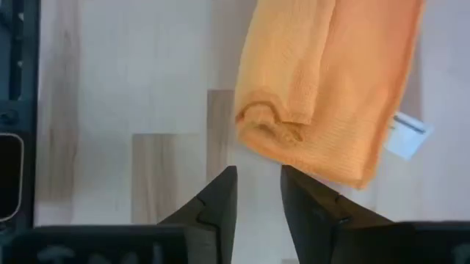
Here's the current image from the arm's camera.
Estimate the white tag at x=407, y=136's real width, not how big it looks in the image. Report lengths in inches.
0.8 in
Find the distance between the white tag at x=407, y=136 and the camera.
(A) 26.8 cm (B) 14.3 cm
(B)
